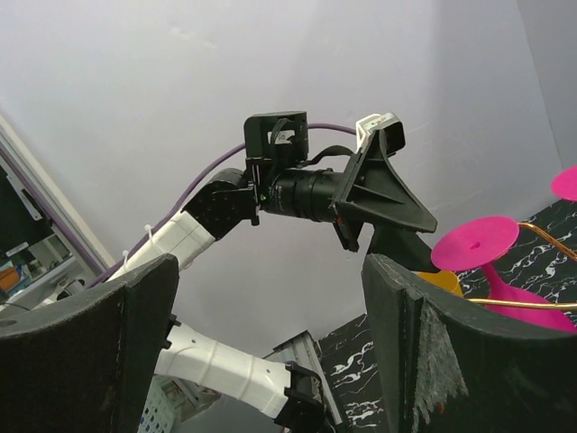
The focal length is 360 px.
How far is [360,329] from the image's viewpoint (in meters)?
0.796

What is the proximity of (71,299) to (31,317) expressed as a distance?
13mm

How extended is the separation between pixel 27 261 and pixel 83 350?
12.038ft

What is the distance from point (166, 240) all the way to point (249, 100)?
0.402m

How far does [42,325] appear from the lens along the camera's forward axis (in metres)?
0.070

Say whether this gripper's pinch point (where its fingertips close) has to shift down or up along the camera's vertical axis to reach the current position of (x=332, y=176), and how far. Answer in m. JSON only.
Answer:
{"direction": "up", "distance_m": 0.064}

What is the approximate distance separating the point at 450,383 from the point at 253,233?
2.379ft

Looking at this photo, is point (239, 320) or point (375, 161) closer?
point (375, 161)

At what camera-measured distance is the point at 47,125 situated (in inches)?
26.70

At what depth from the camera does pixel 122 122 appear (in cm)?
69.5

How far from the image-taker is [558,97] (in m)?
0.769

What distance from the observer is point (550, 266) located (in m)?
0.683

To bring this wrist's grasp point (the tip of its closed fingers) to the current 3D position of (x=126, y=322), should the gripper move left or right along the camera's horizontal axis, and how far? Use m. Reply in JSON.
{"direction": "left", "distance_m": 0.037}

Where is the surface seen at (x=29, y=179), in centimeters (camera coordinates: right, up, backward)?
(-50.1, 7.9, -67.6)

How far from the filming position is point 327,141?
0.759 meters

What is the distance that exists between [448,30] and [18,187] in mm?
954

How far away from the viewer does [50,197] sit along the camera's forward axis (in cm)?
69.5

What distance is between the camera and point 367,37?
716mm

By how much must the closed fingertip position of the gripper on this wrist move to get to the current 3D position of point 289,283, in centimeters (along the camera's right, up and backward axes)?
(1.0, -13.3, -68.6)

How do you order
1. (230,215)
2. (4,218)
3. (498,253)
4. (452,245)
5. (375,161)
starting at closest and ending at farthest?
(498,253) → (452,245) → (375,161) → (230,215) → (4,218)

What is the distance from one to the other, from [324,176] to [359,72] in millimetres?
445

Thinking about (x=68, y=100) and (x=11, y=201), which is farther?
(x=11, y=201)

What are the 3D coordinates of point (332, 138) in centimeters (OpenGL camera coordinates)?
(9.2, 17.4, -75.9)

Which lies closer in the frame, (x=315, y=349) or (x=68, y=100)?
(x=68, y=100)

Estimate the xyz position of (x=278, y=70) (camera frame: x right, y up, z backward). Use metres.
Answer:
(-0.022, 0.299, -0.710)

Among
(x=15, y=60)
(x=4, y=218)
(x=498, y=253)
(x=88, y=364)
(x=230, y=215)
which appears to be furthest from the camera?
(x=4, y=218)

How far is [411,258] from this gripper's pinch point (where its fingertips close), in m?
0.245
